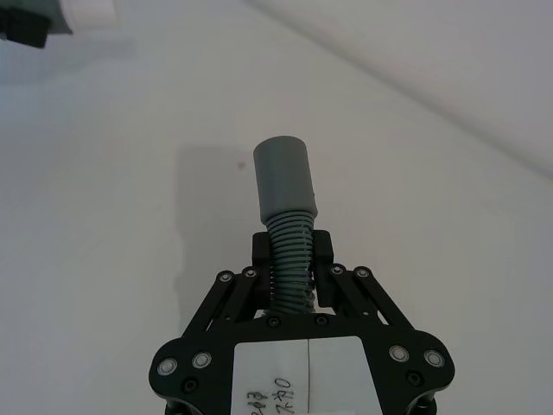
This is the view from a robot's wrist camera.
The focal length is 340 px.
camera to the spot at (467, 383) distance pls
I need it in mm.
The spot at (467, 383) sits about 199mm away.
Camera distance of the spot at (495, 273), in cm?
Roughly 23cm.
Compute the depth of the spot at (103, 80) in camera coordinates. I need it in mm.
Maybe 241mm.
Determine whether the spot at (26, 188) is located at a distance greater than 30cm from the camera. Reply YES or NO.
NO.
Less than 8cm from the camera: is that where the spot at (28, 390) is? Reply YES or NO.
NO.
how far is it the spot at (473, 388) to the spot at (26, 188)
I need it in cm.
Close to 29cm.
